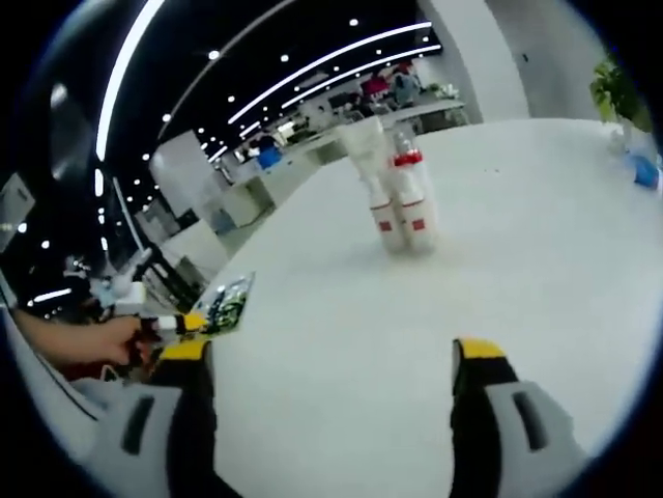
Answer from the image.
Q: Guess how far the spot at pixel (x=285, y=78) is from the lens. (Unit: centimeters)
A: 383.2 centimeters
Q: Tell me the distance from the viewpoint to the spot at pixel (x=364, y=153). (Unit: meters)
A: 0.251 meters
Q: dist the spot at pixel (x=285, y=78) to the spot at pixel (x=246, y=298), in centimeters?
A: 536.8 centimeters
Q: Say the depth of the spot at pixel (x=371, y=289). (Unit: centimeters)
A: 27.2 centimeters
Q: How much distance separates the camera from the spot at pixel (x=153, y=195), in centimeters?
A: 369.9 centimeters
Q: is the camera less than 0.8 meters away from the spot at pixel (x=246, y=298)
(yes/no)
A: yes
